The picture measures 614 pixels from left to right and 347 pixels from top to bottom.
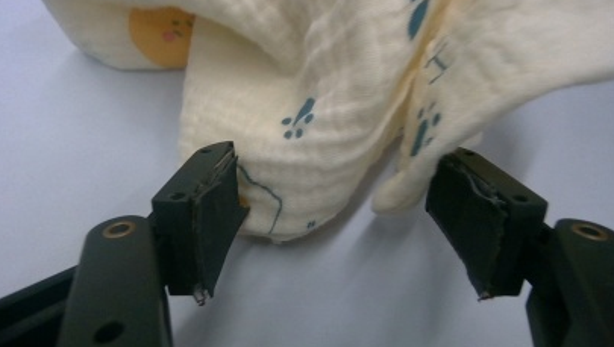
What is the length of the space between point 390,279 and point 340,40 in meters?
0.078

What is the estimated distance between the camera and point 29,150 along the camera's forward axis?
0.392 ft

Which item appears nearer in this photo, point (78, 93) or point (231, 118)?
point (231, 118)

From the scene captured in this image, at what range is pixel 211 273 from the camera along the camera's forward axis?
7.3cm

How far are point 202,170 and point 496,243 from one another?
0.068 meters

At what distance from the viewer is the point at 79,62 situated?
0.451 feet

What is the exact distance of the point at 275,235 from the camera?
0.337ft

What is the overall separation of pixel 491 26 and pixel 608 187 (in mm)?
107

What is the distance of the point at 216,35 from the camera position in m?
0.103

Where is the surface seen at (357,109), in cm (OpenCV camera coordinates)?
(1.3, -1.6, 8.5)

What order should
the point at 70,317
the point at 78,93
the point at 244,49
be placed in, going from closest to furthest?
1. the point at 70,317
2. the point at 244,49
3. the point at 78,93

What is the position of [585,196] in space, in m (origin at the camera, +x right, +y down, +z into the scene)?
(0.113, 0.009, 0.130)

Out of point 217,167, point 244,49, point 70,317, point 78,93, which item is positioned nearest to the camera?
point 70,317

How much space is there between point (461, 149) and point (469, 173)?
14mm

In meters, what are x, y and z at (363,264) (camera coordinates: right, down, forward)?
(0.019, 0.031, 0.112)

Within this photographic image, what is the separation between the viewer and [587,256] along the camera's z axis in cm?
5.8

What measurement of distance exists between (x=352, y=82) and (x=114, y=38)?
0.307ft

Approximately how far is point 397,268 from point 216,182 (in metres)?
0.070

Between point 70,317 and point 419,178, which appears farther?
point 419,178

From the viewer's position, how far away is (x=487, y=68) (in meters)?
0.074

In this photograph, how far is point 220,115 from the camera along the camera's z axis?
0.330 feet

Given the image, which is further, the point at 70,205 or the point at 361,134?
the point at 70,205

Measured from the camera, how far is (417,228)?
119mm
